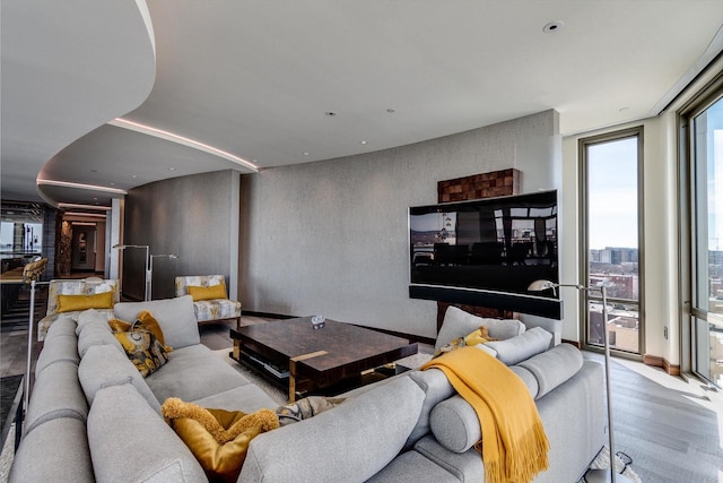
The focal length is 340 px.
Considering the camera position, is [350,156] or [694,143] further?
[350,156]

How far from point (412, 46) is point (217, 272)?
5240 mm

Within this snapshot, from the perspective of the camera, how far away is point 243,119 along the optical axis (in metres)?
3.96

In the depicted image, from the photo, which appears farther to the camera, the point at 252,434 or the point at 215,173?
the point at 215,173

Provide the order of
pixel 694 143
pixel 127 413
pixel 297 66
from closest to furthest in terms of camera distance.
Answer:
pixel 127 413
pixel 297 66
pixel 694 143

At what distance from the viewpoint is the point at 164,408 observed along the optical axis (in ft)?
3.56

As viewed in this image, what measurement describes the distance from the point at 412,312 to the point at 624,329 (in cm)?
253

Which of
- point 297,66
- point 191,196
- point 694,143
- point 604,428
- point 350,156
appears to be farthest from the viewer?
point 191,196

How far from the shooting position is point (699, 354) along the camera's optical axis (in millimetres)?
3328

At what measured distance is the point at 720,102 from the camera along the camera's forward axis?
2967 millimetres

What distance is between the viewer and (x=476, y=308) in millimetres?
4039

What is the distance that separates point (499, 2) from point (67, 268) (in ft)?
58.1

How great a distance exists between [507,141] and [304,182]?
3.43 m

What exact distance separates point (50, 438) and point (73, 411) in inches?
8.1

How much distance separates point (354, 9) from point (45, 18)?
1.62 m

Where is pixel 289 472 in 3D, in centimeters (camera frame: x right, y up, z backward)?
(-17, -54, -81)

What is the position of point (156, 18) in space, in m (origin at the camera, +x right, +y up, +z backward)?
(-1.31, 1.42, -2.20)

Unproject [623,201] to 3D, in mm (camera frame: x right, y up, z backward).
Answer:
(3126, 473, -4121)

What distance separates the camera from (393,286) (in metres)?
5.02

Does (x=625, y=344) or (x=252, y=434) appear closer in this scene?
(x=252, y=434)

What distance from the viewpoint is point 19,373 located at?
11.1 feet

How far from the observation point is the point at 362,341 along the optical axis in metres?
3.23

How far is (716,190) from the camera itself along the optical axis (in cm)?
305
